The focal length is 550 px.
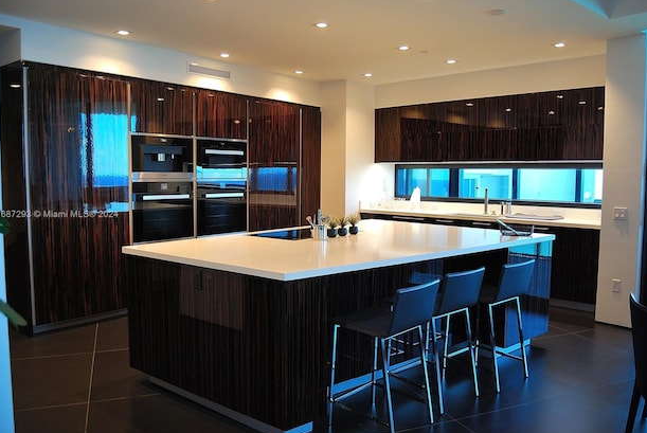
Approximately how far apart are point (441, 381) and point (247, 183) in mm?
3657

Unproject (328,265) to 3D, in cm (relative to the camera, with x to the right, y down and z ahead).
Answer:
(3, 26, 292)

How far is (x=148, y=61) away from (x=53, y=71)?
3.32 feet

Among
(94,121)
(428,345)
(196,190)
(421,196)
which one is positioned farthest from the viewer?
(421,196)

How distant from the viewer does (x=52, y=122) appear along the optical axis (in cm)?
480

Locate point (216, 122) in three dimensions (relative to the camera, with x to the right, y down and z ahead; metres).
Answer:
(-1.21, -1.07, 6.16)

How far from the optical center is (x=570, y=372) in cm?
401

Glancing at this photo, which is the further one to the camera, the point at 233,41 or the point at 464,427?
the point at 233,41

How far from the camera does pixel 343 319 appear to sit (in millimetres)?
3170

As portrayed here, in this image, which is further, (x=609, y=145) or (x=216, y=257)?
(x=609, y=145)

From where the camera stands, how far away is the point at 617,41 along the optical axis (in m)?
5.11

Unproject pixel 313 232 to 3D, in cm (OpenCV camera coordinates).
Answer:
(-7, 12, 414)

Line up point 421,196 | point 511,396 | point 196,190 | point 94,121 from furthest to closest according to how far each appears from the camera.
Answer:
point 421,196 > point 196,190 > point 94,121 > point 511,396

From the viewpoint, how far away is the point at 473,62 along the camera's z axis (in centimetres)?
628

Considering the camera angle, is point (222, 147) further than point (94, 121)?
Yes

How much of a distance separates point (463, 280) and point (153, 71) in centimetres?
396

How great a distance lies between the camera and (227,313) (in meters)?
3.07

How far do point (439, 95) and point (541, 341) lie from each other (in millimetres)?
3633

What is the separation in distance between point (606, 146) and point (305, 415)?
13.2ft

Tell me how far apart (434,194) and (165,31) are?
4.37 m

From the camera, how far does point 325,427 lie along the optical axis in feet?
10.2

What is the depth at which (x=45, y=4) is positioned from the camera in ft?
13.9

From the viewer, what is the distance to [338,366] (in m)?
3.52
